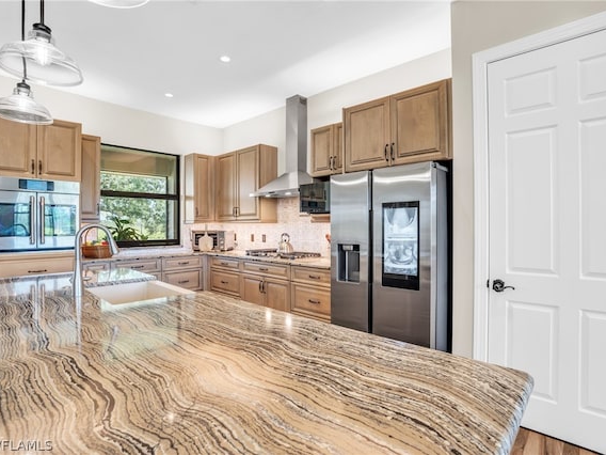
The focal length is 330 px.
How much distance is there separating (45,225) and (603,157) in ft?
15.1

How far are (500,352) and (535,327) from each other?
0.90 ft

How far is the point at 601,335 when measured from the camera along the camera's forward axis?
1.72 meters

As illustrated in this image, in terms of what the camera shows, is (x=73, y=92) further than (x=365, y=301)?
Yes

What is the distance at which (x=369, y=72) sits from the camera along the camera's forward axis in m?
3.57

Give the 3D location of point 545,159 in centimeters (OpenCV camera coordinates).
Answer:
(143, -40, 191)

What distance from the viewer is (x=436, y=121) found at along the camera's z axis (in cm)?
247

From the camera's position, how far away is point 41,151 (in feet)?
11.7

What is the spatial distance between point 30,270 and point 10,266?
0.16 m

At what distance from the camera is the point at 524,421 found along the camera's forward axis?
1.99 meters

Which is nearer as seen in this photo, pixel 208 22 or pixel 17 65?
pixel 17 65

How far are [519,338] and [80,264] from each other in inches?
99.1

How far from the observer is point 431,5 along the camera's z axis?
2.44 metres

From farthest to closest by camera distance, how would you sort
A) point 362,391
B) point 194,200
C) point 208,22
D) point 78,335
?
point 194,200 → point 208,22 → point 78,335 → point 362,391

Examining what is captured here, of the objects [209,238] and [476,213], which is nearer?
[476,213]

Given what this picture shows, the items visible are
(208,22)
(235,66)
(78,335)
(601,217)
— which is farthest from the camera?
(235,66)

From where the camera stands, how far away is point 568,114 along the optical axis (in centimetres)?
183

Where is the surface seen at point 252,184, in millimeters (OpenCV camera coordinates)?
(-687, -593, 4634)

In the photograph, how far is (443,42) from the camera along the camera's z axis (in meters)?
2.91

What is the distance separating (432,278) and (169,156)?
4345 millimetres

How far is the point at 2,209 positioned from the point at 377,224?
3.51m

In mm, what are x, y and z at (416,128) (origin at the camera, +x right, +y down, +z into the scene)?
(894, -773, 2586)

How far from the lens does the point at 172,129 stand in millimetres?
5123
